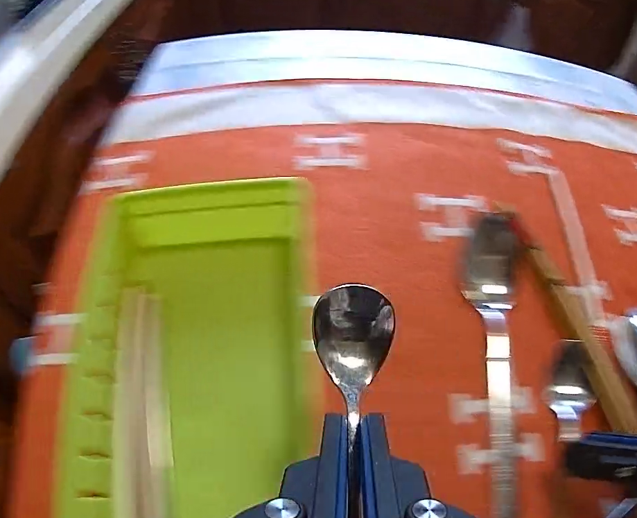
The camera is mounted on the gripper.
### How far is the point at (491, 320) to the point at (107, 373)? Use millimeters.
225 millimetres

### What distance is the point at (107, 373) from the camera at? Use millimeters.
201 millimetres

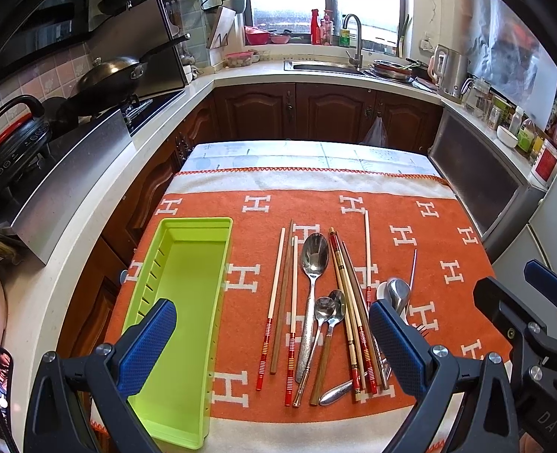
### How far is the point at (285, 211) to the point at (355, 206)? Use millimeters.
131 millimetres

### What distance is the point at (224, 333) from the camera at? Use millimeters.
258 millimetres

